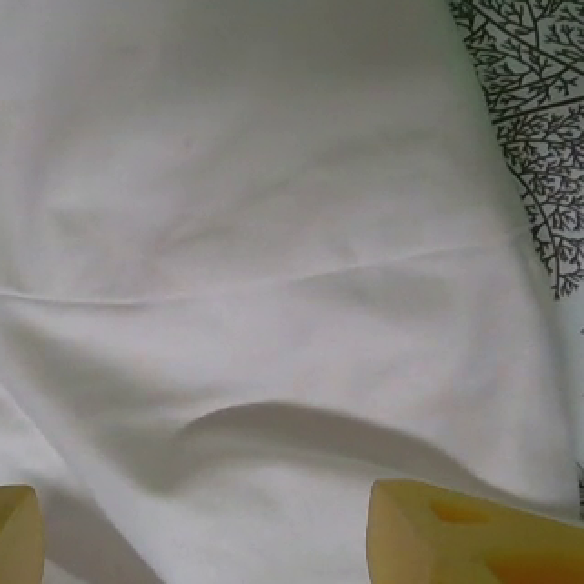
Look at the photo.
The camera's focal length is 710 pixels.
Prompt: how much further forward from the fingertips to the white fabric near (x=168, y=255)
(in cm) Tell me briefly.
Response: Around 8.6 centimetres forward.

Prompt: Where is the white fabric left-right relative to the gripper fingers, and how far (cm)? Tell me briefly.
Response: Close to 0.7 centimetres left.

